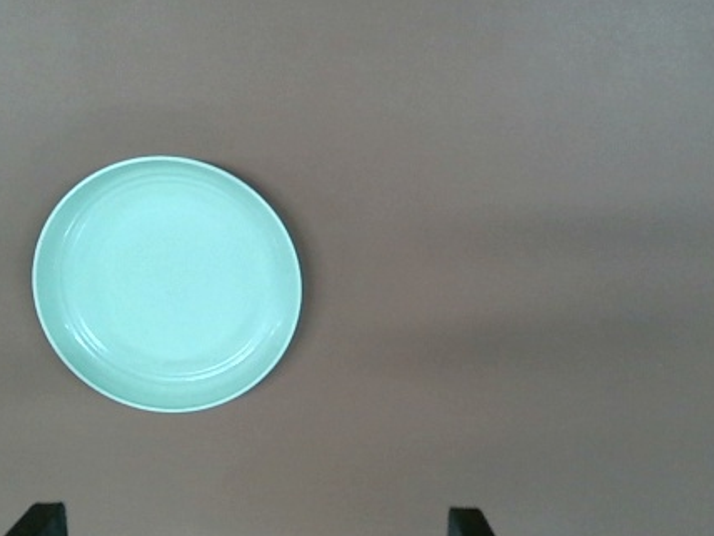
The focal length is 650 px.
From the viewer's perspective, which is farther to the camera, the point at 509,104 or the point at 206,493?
the point at 206,493

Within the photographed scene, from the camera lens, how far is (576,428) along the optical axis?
1.846ft

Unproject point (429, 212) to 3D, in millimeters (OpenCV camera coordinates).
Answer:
(55, -42, 503)

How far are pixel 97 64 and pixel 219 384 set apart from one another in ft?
0.84

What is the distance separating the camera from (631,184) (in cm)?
51.4

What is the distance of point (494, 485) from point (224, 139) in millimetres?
371

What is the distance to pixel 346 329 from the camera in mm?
519

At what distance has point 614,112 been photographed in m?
0.50

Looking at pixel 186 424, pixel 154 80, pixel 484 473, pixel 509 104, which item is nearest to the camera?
pixel 154 80

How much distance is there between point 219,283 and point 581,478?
0.36 metres

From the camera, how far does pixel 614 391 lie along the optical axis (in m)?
0.56

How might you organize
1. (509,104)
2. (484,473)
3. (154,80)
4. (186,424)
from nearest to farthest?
(154,80) < (509,104) < (186,424) < (484,473)

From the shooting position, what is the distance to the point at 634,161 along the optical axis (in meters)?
0.51

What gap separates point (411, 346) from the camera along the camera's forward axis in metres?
0.53

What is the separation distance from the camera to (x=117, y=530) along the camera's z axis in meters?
0.55

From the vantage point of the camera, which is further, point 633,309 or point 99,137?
point 633,309

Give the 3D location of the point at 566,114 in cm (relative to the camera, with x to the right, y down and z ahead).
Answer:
(15.4, -11.4, 49.5)

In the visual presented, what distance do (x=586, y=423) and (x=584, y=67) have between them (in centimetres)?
29.0

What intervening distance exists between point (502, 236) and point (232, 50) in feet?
0.81

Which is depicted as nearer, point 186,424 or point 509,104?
point 509,104

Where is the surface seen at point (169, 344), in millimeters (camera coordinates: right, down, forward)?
(-150, 61, 503)

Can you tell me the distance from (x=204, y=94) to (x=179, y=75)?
0.02 metres

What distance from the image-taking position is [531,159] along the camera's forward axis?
50.1 centimetres
